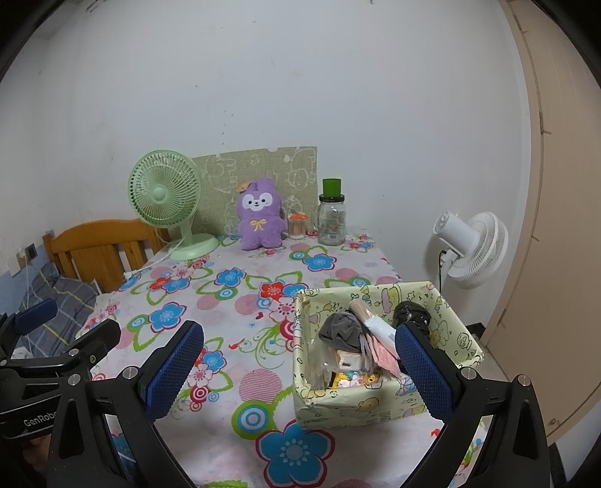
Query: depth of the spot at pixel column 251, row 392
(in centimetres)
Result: about 26.3 centimetres
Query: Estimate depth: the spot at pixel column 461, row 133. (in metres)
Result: about 0.626 metres
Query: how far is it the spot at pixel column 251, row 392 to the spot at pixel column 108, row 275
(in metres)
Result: about 1.006 metres
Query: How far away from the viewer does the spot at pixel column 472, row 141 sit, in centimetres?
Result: about 63.4 centimetres
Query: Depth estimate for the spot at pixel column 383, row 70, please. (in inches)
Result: about 21.5 inches
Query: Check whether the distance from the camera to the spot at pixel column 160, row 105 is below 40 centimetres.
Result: no
